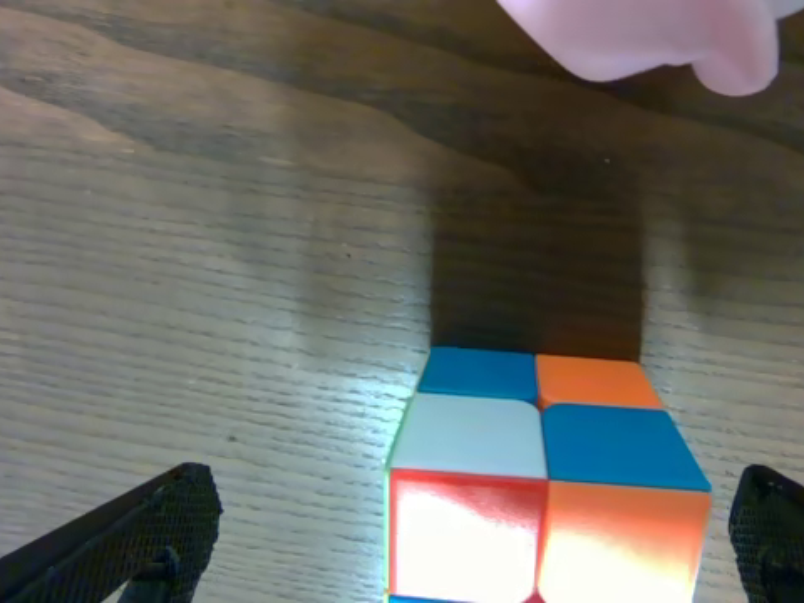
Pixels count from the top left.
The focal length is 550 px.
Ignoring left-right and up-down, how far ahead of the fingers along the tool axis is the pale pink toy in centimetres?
1.8
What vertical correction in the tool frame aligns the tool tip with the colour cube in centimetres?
up 1.1
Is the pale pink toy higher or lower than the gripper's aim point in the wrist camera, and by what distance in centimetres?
up 7.2
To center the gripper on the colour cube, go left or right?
right
